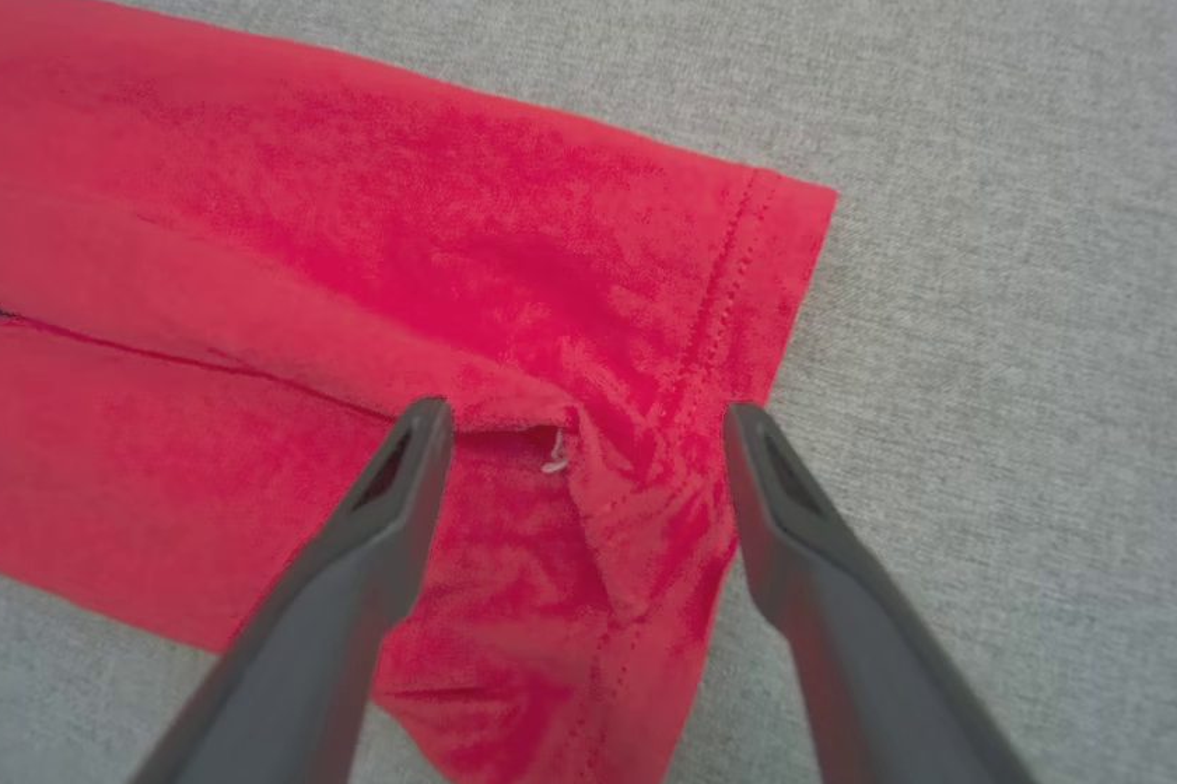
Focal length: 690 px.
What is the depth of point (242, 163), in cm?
16.9
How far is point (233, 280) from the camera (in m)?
0.156
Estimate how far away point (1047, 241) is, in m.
0.150
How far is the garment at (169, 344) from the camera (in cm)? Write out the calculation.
Physical size ≈ 14.2 cm
Endpoints: (94, 611), (256, 37)
Size in pixels = sqrt((256 - 94)^2 + (611 - 37)^2) = 596 px
Distance = focal length * physical size / size in pixels = 690 * 14.2 / 596 = 16.4 cm
